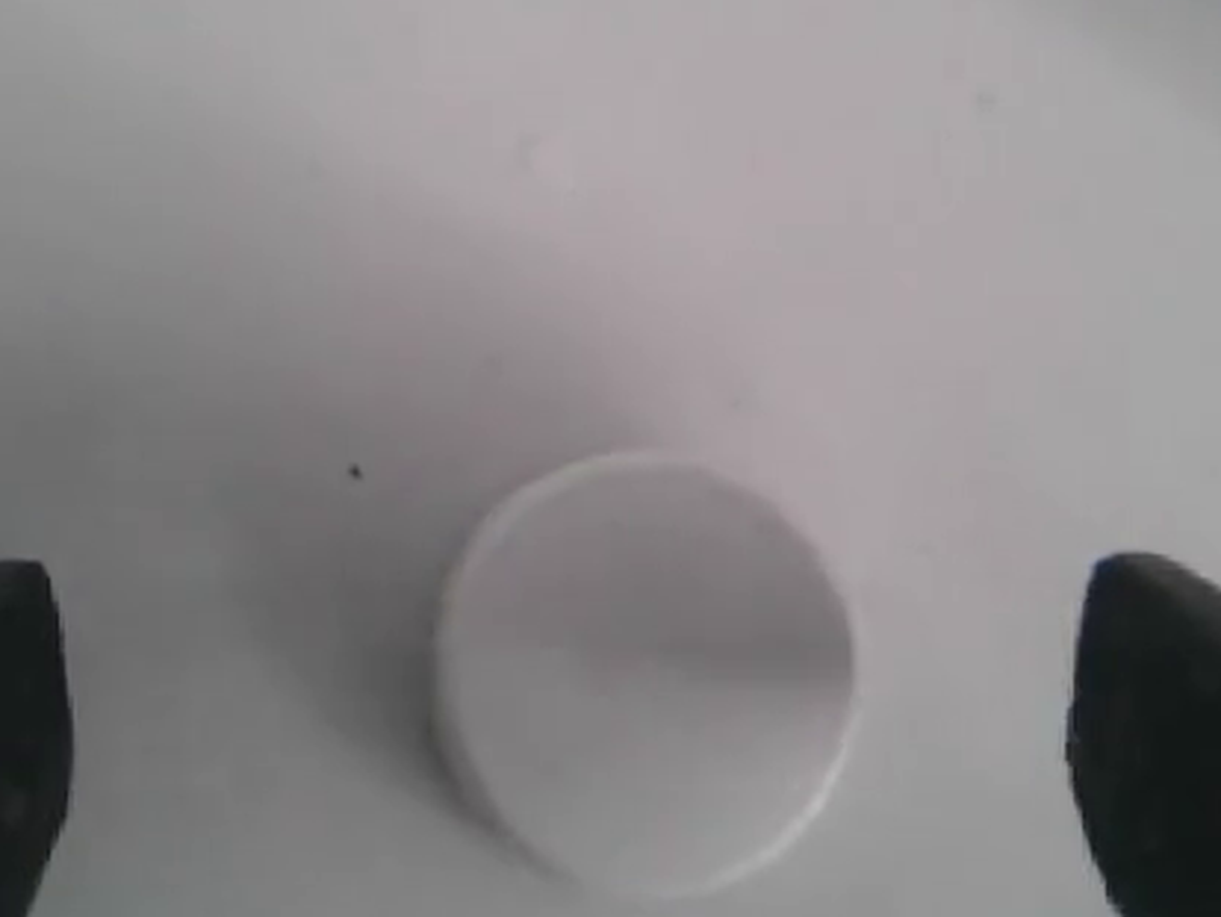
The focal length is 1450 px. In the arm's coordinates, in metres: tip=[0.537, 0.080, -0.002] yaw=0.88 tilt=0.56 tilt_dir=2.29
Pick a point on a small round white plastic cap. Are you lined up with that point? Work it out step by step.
Small round white plastic cap: pixel (644, 629)
Spot straight below the gripper: (548, 655)
Gap right in the image ≈ 0.010 m
Gap up in the image ≈ 0.002 m
Image right, in the arm's axes = (cos(yaw), sin(yaw)) = (cos(0.88), sin(0.88)) = (0.637, 0.771)
Image up, in the arm's axes = (-sin(yaw), cos(yaw)) = (-0.771, 0.637)
Move = gap right × image right + gap up × image up = 0.010 × (0.637, 0.771) + 0.002 × (-0.771, 0.637) = (0.005, 0.009) m
New position = tip + move = (0.537, 0.080) + (0.005, 0.009) = (0.542, 0.089) m
Distance to move = √(0.005² + 0.009²) = 0.010 m
Lined up (within 0.02 m)? 0.010 < 0.02, so yes
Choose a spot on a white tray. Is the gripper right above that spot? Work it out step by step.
White tray: pixel (258, 54)
Spot straight below the gripper: (548, 655)
Gap right in the image ≈ -0.032 m
Gap up in the image ≈ 0.063 m
Image right, in the arm's axes = (cos(yaw), sin(yaw)) = (cos(0.88), sin(0.88)) = (0.637, 0.771)
Image up, in the arm's axes = (-sin(yaw), cos(yaw)) = (-0.771, 0.637)
Move = gap right × image right + gap up × image up = -0.032 × (0.637, 0.771) + 0.063 × (-0.771, 0.637) = (-0.069, 0.015) m
New position = tip + move = (0.537, 0.080) + (-0.069, 0.015) = (0.468, 0.095) m
Distance to move = √((-0.069)² + 0.015²) = 0.071 m
Lined up (within 0.02 m)? 0.071 ≥ 0.02, so no
